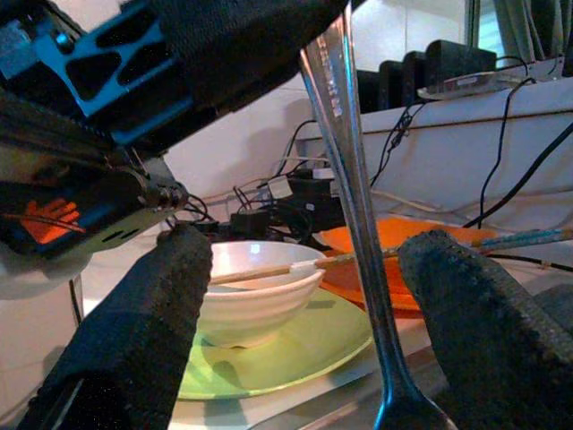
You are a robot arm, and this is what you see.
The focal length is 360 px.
<question>Depth to the spot at (361, 251), please. In millimetres, please. Format: JSON</question>
<answer>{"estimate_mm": 113}</answer>
<question>How far off is the spot at (334, 353) from the spot at (562, 184) in millimetres? Format: JSON</question>
<answer>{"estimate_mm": 344}</answer>
<question>please estimate depth for the spot at (483, 344)
In millimetres, please. Format: JSON</question>
<answer>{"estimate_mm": 69}</answer>
<question>Distance from camera: which is greater, the spot at (334, 353) or the spot at (128, 93)? Format: JSON</question>
<answer>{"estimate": "spot at (334, 353)"}</answer>
